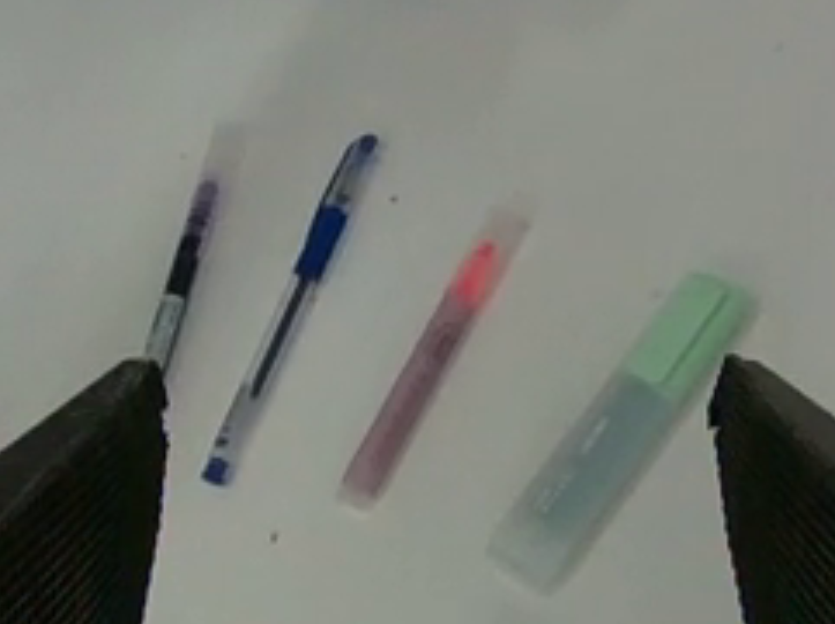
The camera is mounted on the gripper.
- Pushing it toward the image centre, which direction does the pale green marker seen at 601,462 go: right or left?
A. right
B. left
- B. left
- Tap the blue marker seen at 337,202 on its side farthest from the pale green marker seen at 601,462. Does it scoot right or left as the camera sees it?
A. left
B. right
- B. right
